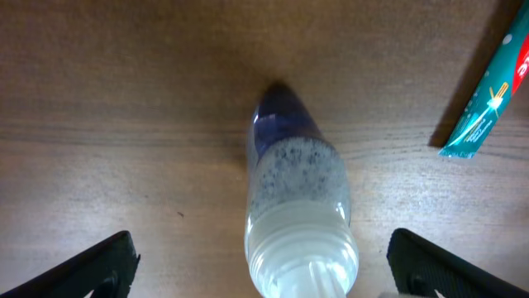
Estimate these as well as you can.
Q1. Report fingertip-to-toothpaste range.
A1. 20.4cm.

